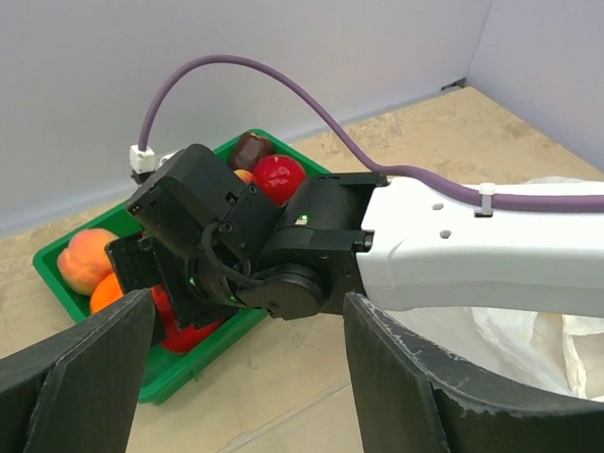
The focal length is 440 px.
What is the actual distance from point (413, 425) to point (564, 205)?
0.558 ft

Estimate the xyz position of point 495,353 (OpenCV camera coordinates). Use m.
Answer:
(0.214, 0.142, 0.502)

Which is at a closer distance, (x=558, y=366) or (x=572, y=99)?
(x=558, y=366)

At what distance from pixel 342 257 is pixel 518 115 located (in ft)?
2.49

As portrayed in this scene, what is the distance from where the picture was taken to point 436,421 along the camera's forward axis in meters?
0.07

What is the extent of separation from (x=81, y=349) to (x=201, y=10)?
58.1 cm

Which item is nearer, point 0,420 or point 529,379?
point 0,420

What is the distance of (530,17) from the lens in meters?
0.77

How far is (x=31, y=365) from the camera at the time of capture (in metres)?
0.08

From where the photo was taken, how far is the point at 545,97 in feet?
2.59

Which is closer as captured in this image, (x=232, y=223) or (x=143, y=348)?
(x=143, y=348)

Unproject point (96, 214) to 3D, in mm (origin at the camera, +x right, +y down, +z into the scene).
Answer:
(-308, -18, 632)

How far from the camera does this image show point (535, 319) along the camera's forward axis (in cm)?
52.9

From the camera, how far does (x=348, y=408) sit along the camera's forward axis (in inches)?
18.05

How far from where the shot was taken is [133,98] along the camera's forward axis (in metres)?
0.60

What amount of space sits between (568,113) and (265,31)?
52.1 centimetres

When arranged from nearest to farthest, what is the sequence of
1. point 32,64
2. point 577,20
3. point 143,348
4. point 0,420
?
point 0,420 < point 143,348 < point 32,64 < point 577,20

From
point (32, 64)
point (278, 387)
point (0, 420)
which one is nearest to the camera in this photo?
point (0, 420)

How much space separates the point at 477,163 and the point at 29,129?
0.67 meters

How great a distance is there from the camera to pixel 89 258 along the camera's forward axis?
0.49 metres

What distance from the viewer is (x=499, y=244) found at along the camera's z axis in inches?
8.10

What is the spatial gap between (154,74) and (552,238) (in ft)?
1.80

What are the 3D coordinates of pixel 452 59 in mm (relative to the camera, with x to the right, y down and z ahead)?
(290, -323, 871)
